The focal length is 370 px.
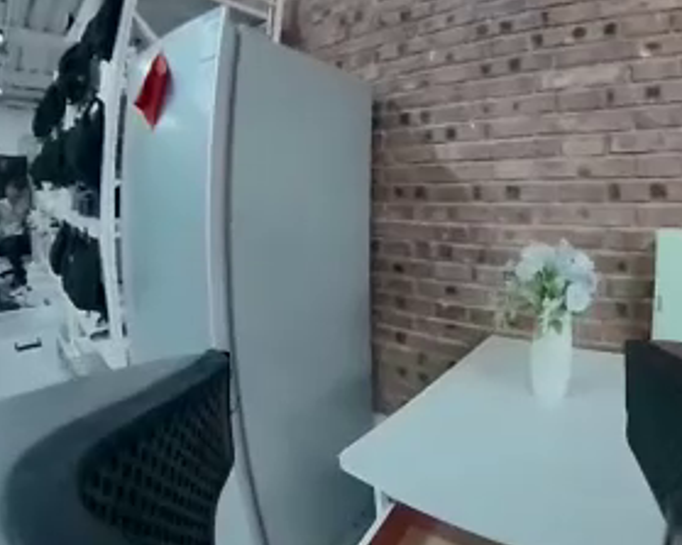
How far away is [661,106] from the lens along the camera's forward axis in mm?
560

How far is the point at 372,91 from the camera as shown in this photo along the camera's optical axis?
110.5 centimetres

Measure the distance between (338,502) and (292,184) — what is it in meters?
0.942

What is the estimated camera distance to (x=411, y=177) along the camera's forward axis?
1.058 m

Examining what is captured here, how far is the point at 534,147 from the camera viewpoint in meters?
0.793

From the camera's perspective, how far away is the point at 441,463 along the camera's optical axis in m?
0.537

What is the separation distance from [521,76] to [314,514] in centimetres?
132.2

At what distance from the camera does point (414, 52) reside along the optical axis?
97.2 cm

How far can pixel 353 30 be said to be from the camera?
3.670 ft

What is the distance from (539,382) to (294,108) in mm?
788

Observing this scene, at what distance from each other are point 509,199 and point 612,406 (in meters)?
0.546

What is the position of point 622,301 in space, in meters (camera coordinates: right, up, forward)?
(0.646, -0.103, 0.722)

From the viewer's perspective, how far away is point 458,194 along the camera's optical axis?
96.4 cm

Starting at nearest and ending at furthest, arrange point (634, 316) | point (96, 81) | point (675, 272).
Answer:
point (675, 272) → point (634, 316) → point (96, 81)

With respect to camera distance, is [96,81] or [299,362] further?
[96,81]

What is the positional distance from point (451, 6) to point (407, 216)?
66.0cm

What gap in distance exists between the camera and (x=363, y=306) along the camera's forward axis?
3.684 feet

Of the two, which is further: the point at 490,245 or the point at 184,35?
the point at 490,245

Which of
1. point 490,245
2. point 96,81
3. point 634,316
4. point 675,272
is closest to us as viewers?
point 675,272

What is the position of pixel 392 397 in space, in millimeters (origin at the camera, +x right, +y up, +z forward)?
(162, -426, 1262)

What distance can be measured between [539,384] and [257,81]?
83.8cm

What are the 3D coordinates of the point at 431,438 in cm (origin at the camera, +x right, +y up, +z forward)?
(13.7, -27.7, 59.3)

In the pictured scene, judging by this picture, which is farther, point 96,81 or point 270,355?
point 96,81
